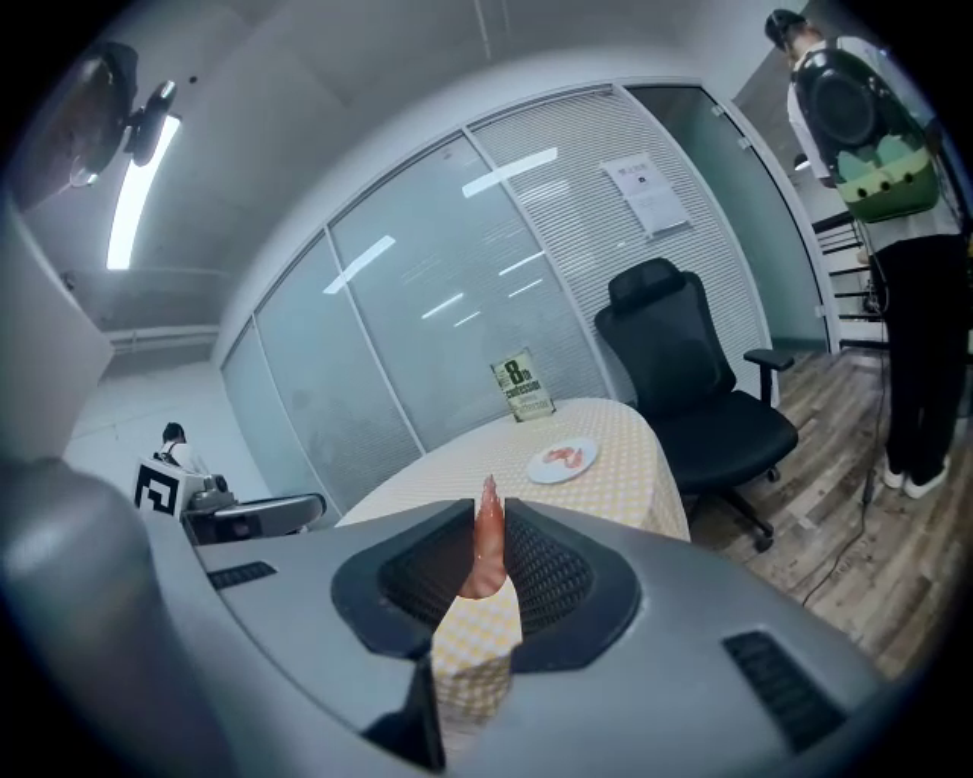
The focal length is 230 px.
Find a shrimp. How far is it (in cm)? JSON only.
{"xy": [488, 573], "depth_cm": 9.5}
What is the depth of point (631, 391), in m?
1.031
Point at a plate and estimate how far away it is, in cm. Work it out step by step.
Position in the image: (549, 465)
Opposite edges: (528, 472), (596, 449)
Size in pixels = sqrt((596 - 528)**2 + (472 - 449)**2) = 72 px
Physical size ~ 14.7 cm
Depth = focal length * physical size / size in pixels = 230 * 14.7 / 72 = 47.0 cm
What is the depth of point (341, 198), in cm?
111.8
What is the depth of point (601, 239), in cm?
94.0
